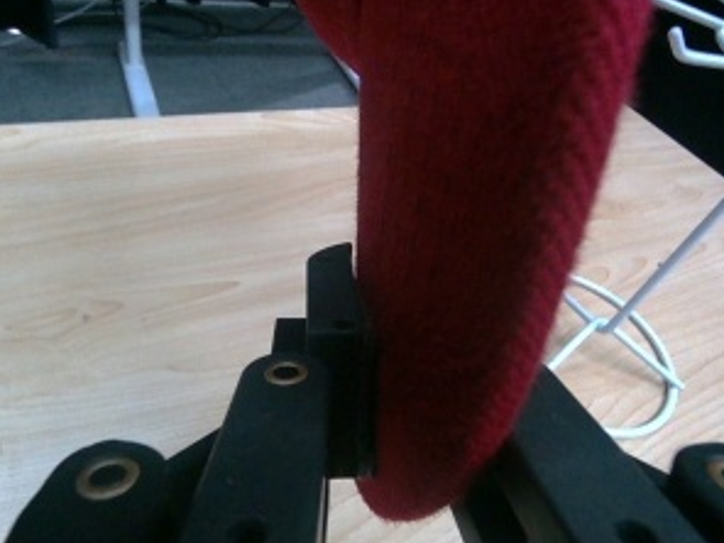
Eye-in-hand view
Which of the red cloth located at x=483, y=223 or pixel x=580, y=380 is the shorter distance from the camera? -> the red cloth located at x=483, y=223
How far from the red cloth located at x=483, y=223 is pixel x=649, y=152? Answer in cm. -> approximately 64.7 centimeters
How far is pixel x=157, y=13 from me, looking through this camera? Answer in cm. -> approximately 182.9 centimeters
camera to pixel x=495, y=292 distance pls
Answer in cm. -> approximately 6.0 centimeters
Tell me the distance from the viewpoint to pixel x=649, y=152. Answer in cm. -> approximately 61.4 centimeters
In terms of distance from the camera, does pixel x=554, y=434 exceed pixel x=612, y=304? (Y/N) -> N
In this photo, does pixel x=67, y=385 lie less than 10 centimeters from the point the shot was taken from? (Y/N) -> N
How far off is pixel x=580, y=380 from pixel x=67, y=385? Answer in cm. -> approximately 30.5 centimeters
